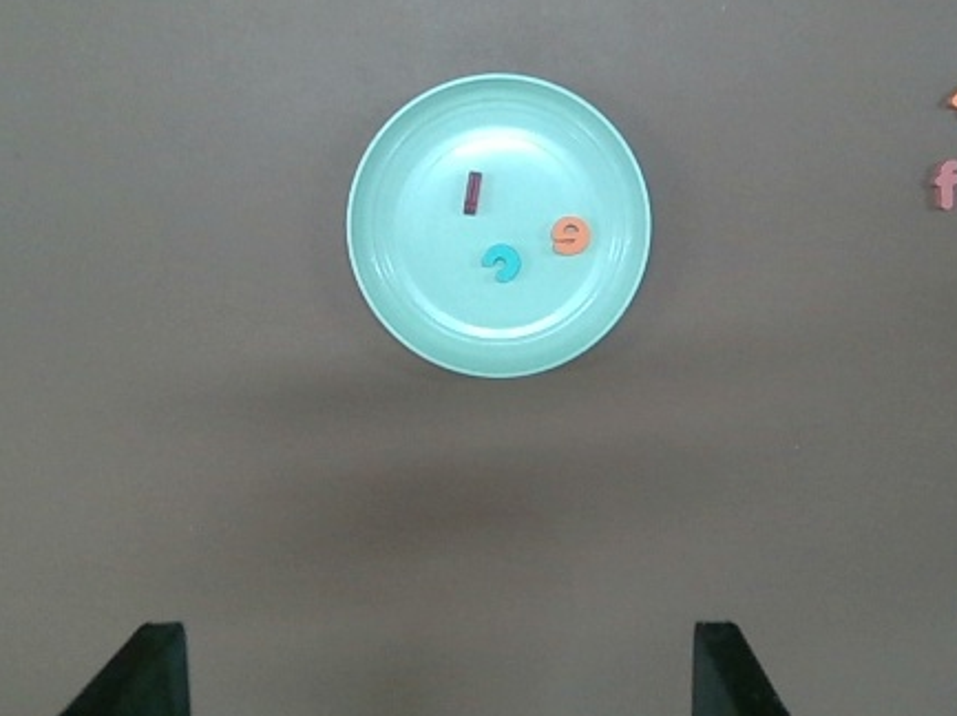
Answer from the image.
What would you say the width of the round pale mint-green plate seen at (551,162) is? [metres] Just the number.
0.198
